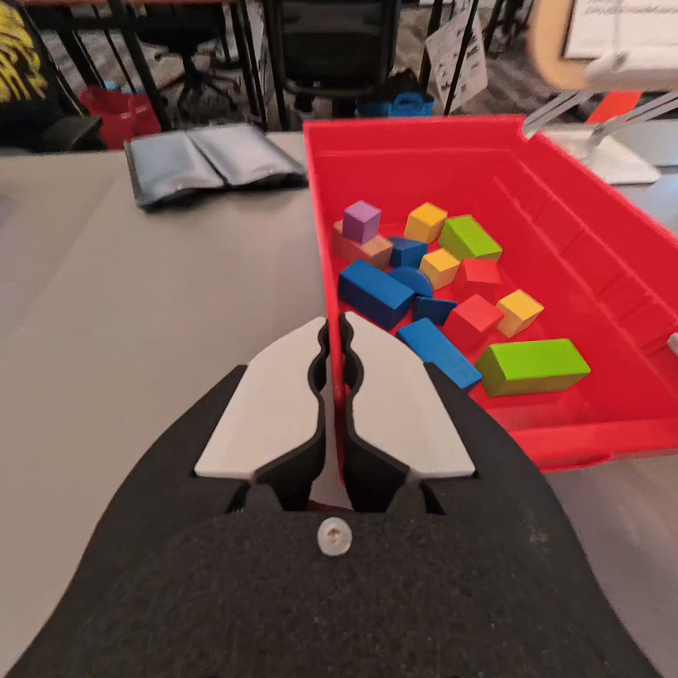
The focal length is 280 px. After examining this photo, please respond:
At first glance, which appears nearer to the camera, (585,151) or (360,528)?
(360,528)

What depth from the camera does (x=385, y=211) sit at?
12.85 inches

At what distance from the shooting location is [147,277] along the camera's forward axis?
0.952ft

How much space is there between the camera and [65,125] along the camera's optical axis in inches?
26.33

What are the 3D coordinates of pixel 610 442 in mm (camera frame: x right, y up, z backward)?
(135, -52, -142)

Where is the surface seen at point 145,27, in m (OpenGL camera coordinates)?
(-1.091, 1.758, -1.603)

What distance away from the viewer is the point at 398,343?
0.105 meters

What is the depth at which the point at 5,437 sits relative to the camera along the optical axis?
201 millimetres

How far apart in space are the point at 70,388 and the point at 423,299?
28.8 cm

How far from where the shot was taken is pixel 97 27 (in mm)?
1518

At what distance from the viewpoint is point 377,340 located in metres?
0.107

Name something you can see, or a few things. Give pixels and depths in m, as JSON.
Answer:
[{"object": "grey table", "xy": [147, 293], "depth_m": 0.278}, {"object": "red bin", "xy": [414, 135], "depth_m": 0.274}]

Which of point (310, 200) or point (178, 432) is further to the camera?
point (310, 200)

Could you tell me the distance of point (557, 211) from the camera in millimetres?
235

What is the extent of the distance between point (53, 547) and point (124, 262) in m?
0.252

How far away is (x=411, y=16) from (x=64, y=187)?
20.513 feet

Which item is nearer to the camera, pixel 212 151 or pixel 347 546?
pixel 347 546

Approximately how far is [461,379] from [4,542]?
0.967 ft
